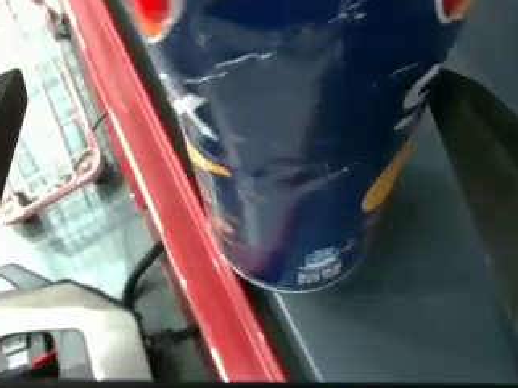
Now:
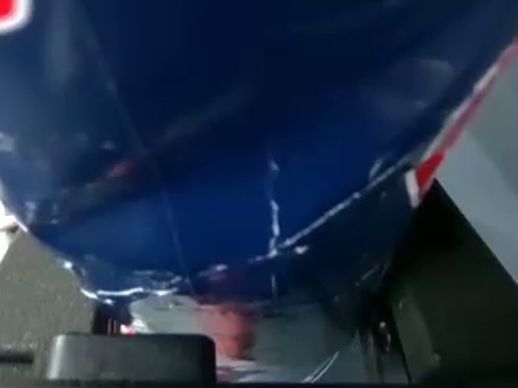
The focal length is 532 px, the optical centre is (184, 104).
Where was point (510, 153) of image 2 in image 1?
[490, 60]
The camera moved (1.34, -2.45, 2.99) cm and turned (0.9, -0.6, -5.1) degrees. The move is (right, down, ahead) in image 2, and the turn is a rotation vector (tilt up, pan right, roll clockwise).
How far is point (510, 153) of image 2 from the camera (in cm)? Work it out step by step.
Match in image 1: (490, 60)
Lens distortion: small
Corrected for the turn = (490, 60) rotated by (-0.9, 0.6, 5.1) degrees = (500, 96)
Disparity in y = 96 − 153 = -57 px
Pixels from centre = 96 − 104 = -8 px
Depth = (focal length × move down − pixels from centre × move ahead) ÷ disparity = (532 × (-2.45) − (-8) × 2.99) ÷ (-57) = (-1303.4 − (-23.92)) ÷ (-57) = -1279.48 ÷ (-57) = 22.4 cm
